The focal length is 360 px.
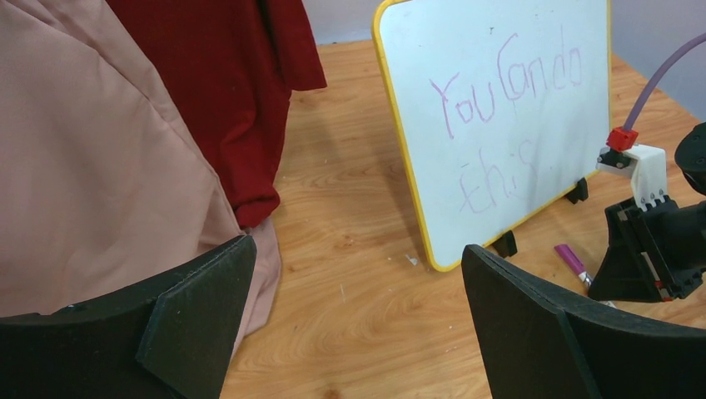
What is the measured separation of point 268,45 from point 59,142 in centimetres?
21.0

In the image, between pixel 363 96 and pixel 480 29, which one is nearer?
pixel 480 29

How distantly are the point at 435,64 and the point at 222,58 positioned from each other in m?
0.206

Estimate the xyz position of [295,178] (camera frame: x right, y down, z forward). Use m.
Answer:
(-0.088, -0.034, 0.497)

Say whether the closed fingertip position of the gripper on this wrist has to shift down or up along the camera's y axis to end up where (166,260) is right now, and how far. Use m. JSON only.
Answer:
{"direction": "down", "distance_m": 0.029}

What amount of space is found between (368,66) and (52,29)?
55.5cm

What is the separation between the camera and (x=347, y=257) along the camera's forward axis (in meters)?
0.431

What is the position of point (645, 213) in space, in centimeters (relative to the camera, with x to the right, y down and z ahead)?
(27.1, 0.9, 33.6)

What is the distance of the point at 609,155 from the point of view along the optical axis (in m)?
0.358

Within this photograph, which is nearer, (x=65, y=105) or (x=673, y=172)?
(x=65, y=105)

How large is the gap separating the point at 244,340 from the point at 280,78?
273 millimetres

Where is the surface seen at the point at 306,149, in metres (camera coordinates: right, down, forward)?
(-0.077, -0.080, 0.530)

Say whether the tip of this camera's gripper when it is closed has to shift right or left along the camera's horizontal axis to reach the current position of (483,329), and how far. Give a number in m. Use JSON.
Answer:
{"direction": "right", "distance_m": 0.043}

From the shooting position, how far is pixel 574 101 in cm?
44.8

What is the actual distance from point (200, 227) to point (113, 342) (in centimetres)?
26.4

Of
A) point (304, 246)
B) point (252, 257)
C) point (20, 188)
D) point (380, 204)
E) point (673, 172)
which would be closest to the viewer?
point (252, 257)

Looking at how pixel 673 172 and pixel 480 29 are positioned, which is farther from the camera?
pixel 673 172

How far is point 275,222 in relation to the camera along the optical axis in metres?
0.453

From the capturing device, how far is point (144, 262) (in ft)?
0.924

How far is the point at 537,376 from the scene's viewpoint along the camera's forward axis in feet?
0.282

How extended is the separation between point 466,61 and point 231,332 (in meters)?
0.331

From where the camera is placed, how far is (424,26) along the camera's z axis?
0.322 metres

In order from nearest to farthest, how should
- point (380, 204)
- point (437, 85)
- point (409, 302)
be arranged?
1. point (437, 85)
2. point (409, 302)
3. point (380, 204)

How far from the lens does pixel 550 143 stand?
0.442m

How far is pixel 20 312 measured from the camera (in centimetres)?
19.7

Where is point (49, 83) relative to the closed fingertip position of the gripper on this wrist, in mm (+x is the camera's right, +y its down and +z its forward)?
(-149, -77, 23)

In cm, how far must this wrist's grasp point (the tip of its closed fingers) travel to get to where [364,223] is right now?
31.2
